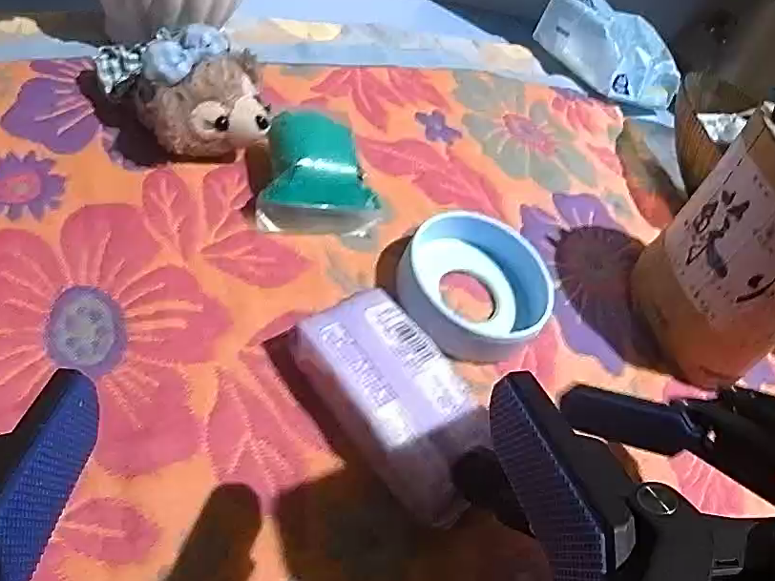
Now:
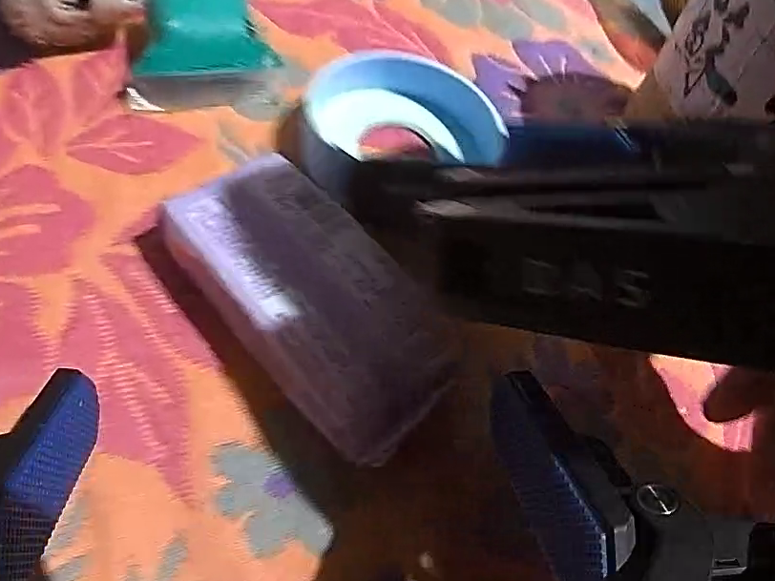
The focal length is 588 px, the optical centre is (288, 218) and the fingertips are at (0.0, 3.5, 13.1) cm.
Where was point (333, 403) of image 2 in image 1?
[415, 483]
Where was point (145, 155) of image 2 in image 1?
[268, 271]
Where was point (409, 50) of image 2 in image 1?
[477, 203]
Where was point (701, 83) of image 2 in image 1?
[701, 257]
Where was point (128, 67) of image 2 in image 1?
[252, 187]
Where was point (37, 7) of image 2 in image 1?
[184, 122]
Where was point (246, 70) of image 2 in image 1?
[353, 208]
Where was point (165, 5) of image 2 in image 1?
[293, 141]
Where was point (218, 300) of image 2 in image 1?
[334, 402]
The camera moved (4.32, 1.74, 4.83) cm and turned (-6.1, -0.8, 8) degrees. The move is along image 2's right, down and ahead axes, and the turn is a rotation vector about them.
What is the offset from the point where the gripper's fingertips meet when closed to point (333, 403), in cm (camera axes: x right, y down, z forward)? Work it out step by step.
Match in image 1: (415, 483)
Lens distortion: too large to triangulate
Depth: about 12.4 cm
Right of the camera = (x - centre x) * depth / focal length = (333 - 288) * 12.4 / 588 = 0.9 cm
Down from the camera = (y - centre y) * depth / focal length = (403 - 218) * 12.4 / 588 = 3.9 cm
Offset = (right, down, depth) - fingertips = (0.9, 3.9, 12.4) - (0.0, 3.5, 13.1) = (0.9, 0.4, -0.7) cm
If I closed now, would that point be between the fingertips? yes
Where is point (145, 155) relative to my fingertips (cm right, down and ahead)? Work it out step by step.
Match in image 1: (268, 271)
Lens distortion: small
With the camera's turn undone = (268, 271) rotated by (6.1, 0.8, -8) degrees = (279, 210)
Disparity in x = 279 - 145 = 134 px
Pixels from centre = 279 - 288 = -9 px
Depth = (focal length * move right - pixels from centre * move ahead) / disparity = (588 * 4.32 - (-9) * 4.83) / 134 = (2540.16 - (-43.47)) / 134 = 2583.63 / 134 = 19.3 cm
Right of the camera = (x - centre x) * depth / focal length = (145 - 288) * 19.3 / 588 = -4.7 cm
Down from the camera = (y - centre y) * depth / focal length = (155 - 218) * 19.3 / 588 = -2.1 cm
Offset = (right, down, depth) - fingertips = (-4.7, -2.1, 19.3) - (0.0, 3.5, 13.1) = (-4.7, -5.6, 6.2) cm
If I closed now, would that point be between the fingertips? no
